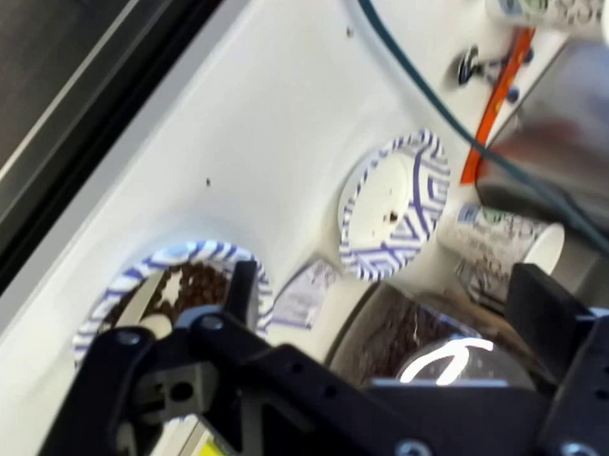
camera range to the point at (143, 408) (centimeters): 10
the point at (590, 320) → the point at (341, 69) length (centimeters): 28
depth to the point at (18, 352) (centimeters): 29
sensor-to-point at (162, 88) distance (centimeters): 30
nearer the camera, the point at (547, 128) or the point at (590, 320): point at (590, 320)
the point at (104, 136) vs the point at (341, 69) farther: point at (341, 69)
